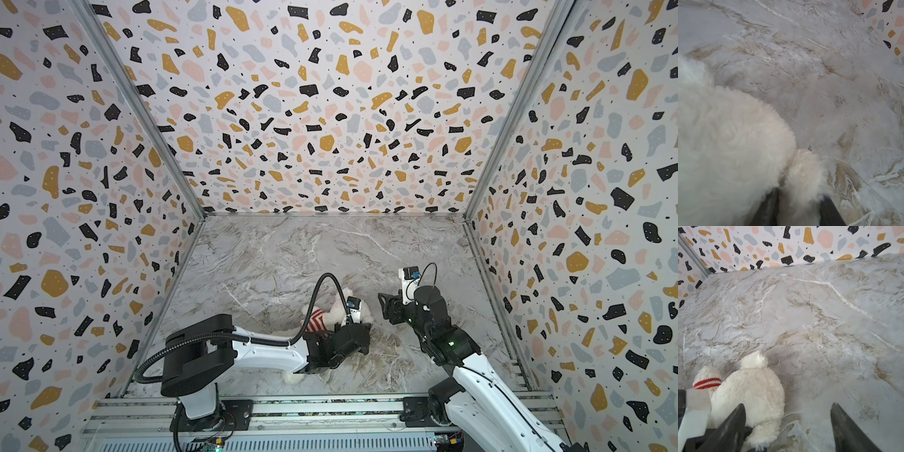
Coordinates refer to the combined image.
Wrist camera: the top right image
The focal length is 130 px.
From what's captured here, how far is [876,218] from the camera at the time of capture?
0.522 ft

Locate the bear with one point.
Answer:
[696,146]

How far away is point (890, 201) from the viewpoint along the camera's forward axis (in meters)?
0.175

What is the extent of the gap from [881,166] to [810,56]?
0.758 ft

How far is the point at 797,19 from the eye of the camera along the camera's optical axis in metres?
0.317

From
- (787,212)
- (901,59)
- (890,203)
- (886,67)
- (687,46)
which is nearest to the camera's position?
(787,212)

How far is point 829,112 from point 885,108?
5.55 inches

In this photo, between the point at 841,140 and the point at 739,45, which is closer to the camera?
the point at 841,140

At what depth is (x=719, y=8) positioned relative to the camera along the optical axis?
10.15 inches

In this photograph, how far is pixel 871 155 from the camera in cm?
20.1

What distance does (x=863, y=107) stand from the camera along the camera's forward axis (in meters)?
0.245

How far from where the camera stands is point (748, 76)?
0.206 meters

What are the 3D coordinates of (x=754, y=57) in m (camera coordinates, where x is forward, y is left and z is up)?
(0.227, 0.062, 0.090)

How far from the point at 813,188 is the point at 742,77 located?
0.181 meters

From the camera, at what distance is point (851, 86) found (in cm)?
26.2

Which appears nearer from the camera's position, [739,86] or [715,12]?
[739,86]

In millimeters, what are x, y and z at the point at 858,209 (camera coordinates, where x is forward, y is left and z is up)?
(158, -90, -120)

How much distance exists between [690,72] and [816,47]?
259mm
